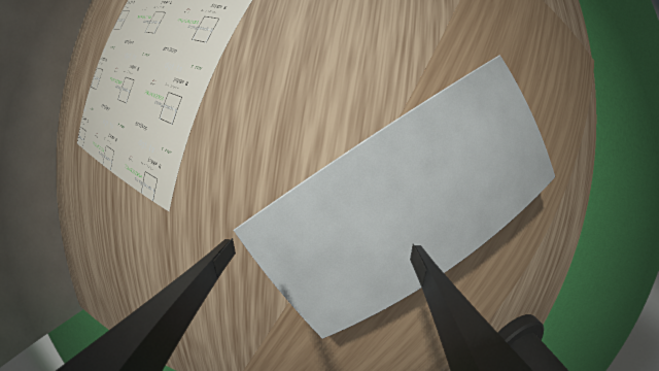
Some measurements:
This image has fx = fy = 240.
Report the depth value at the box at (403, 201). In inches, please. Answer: 6.0
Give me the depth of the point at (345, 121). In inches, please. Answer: 7.0
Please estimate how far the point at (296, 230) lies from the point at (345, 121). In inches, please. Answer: 3.5
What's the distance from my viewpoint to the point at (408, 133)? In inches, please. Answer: 5.8
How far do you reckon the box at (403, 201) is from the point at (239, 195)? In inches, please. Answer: 5.1
